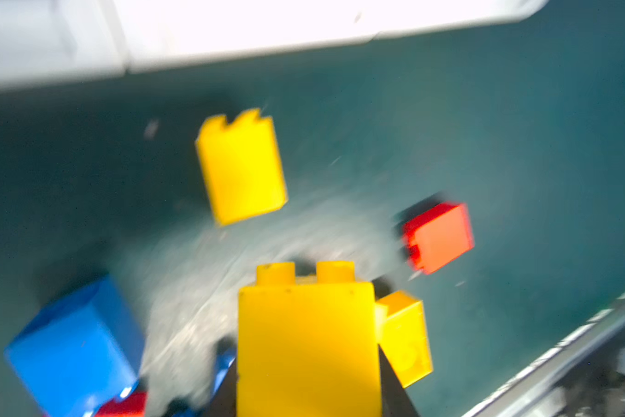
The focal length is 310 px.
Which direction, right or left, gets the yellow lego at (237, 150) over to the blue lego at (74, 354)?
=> left
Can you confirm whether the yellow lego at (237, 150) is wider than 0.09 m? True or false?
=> false
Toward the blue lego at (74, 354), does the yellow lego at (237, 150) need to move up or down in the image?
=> down
